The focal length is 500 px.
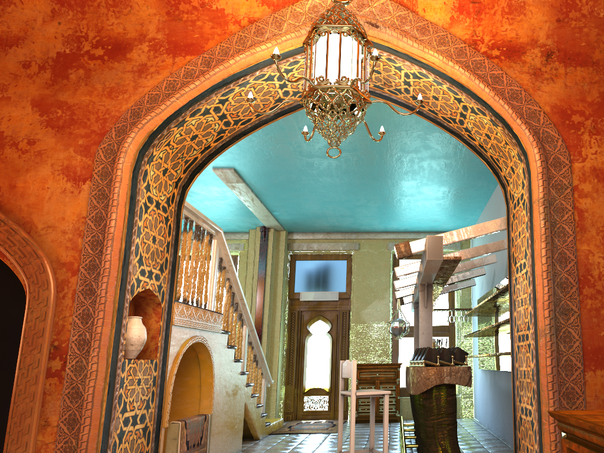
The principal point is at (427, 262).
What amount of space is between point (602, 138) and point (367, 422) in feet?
27.4

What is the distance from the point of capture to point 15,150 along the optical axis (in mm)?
4375

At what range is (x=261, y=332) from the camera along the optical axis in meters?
11.2

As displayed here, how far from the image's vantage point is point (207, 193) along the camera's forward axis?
9350mm

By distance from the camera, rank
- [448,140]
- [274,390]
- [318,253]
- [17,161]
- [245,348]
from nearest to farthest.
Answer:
1. [17,161]
2. [448,140]
3. [245,348]
4. [274,390]
5. [318,253]

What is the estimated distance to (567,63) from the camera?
4.80 metres

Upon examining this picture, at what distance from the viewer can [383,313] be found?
39.5 ft

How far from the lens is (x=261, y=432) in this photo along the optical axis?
29.1ft

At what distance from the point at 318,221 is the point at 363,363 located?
11.4 ft

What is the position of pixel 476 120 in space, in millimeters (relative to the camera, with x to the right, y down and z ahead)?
(525, -1459, 5146)

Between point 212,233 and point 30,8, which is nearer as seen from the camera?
point 30,8

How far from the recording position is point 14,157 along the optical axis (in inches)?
172

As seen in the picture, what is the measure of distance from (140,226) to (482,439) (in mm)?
6249

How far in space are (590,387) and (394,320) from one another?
5.09m

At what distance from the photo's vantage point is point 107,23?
4612 millimetres

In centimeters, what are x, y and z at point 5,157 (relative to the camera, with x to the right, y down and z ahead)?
(-364, -91, 436)

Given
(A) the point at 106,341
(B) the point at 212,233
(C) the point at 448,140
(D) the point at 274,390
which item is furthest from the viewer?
(D) the point at 274,390

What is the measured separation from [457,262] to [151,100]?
130 inches

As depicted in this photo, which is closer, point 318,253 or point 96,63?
point 96,63

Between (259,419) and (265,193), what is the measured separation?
4084 millimetres

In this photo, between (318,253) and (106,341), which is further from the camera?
(318,253)

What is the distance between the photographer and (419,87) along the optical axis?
5.27 m

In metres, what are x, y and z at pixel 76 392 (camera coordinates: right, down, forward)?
(-2.74, 1.03, 4.00)
